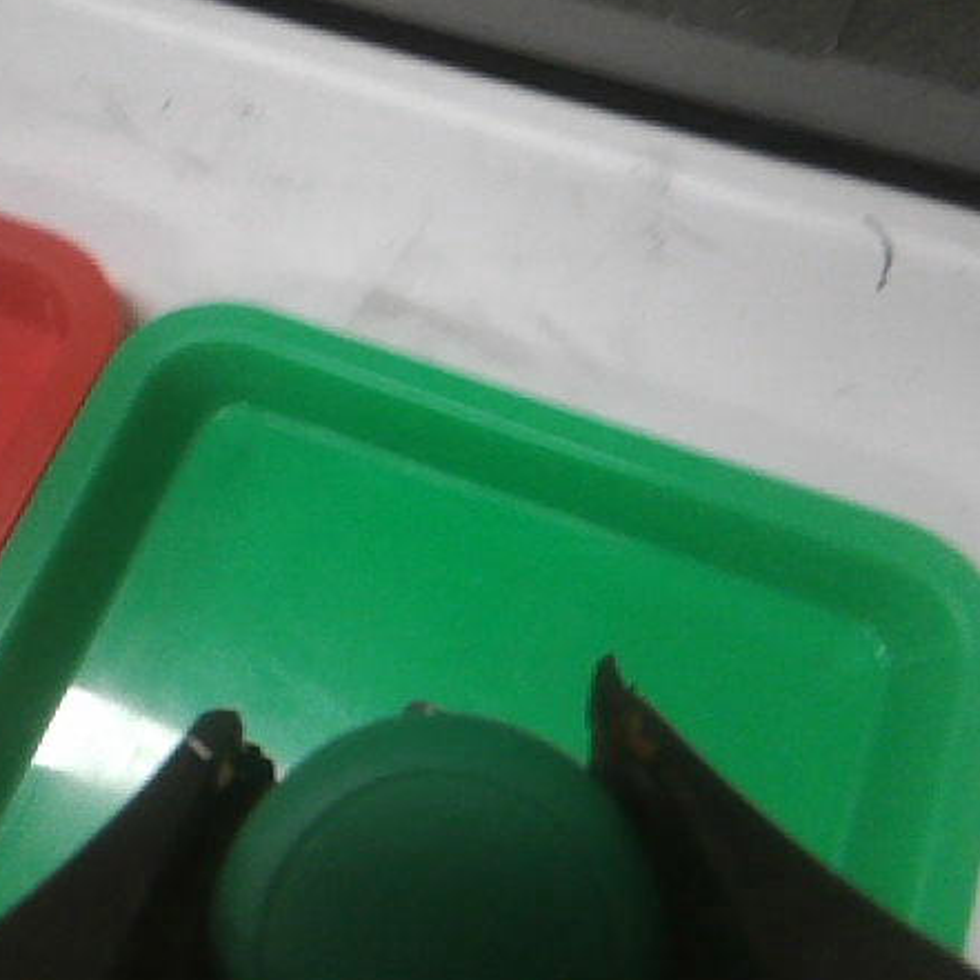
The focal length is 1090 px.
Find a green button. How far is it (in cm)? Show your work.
Location: (445, 894)
Edge pixels: (218, 877), (650, 877)
Size in pixels = 650 - 218 = 432 px
Actual size: about 3.5 cm
Distance = focal length * actual size / size in pixels = 1090 * 3.5 / 432 = 8.8 cm
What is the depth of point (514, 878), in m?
0.087
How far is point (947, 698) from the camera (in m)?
0.284
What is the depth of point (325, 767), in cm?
9.5
